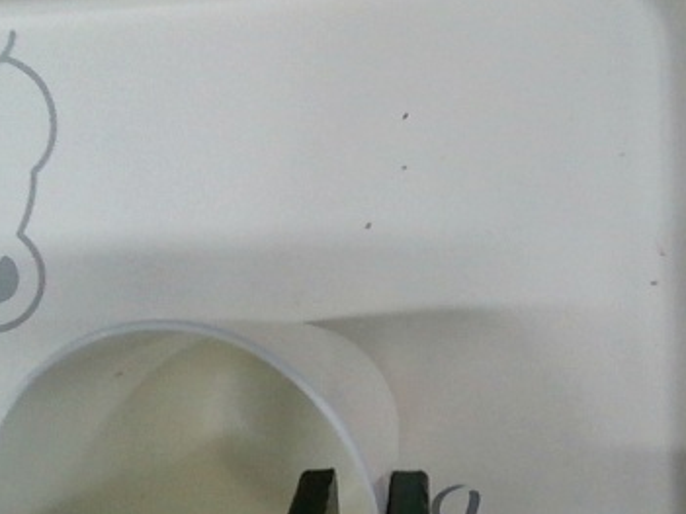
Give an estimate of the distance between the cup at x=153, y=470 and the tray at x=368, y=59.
roughly 4.8 in
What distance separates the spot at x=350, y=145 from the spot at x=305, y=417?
roughly 3.0 in
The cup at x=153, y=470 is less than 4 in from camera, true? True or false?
false
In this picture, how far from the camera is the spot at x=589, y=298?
roughly 7.8 in
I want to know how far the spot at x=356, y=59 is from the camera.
roughly 8.3 in
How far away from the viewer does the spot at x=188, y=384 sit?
roughly 8.2 in
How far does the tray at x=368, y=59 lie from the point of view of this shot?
roughly 8.3 in
